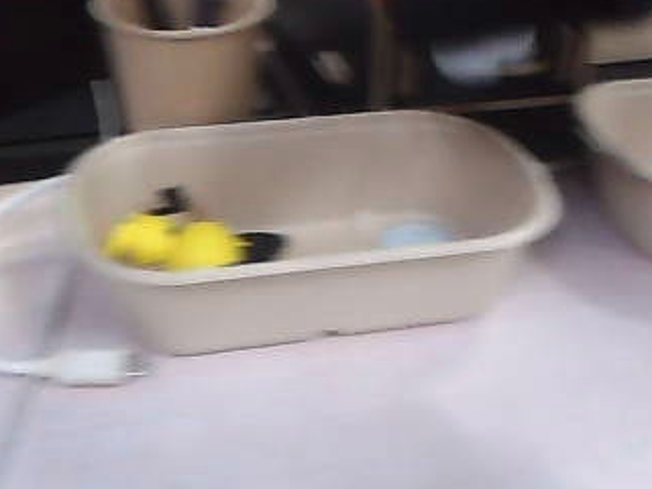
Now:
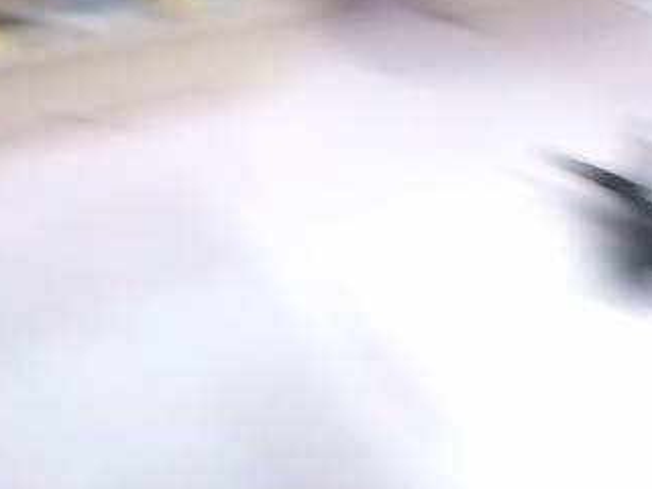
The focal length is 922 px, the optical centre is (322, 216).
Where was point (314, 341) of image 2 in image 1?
out of view
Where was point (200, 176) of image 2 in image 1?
[435, 390]
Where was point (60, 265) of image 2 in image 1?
[314, 461]
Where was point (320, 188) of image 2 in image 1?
[547, 415]
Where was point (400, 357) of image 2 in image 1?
out of view
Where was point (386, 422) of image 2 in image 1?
out of view
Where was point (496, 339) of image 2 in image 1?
out of view
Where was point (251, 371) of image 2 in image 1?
out of view
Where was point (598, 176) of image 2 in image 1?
out of view
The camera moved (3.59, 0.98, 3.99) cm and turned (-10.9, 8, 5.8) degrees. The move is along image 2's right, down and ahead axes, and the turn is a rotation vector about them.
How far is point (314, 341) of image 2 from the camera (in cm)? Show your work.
In image 1: out of view, so can't triangulate
Depth ~ 25.0 cm
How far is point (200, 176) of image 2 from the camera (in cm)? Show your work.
In image 1: (435, 390)
Lens distortion: small
With the camera's turn undone = (435, 390) rotated by (10.9, -8, -5.8) degrees = (313, 206)
Disparity in x = 313 - 200 = 113 px
Pixels from centre = 313 - 322 = -9 px
Depth = (focal length * move right - pixels from centre * move ahead) / disparity = (922 * 3.59 - (-9) * 3.99) / 113 = (3309.98 - (-35.91)) / 113 = 3345.89 / 113 = 29.6 cm
